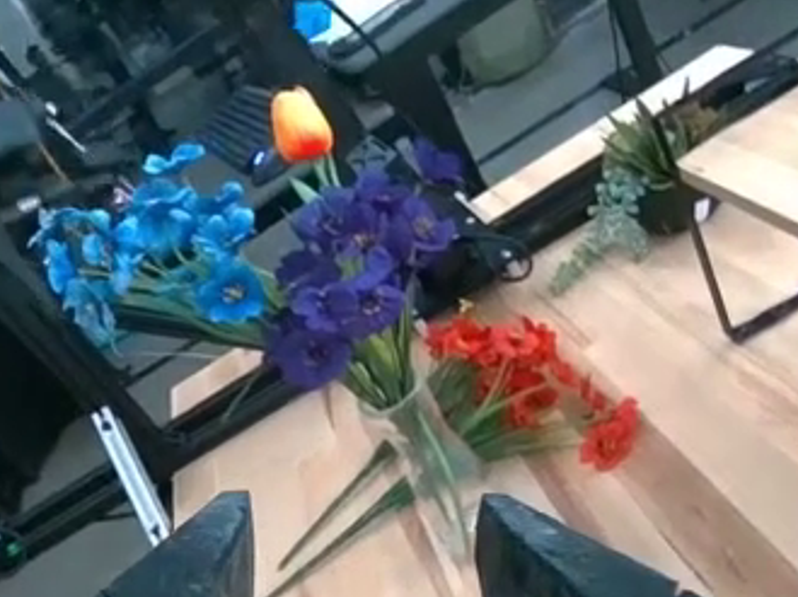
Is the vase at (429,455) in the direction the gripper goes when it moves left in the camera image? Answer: no
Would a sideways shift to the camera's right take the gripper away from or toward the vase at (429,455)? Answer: toward
